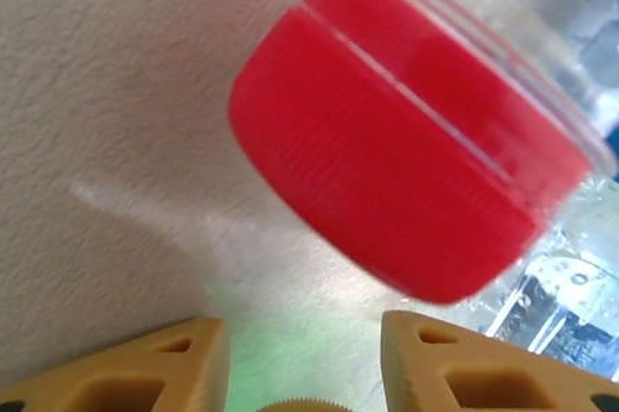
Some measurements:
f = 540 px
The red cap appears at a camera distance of four centimetres.
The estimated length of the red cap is three centimetres.
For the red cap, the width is two centimetres.
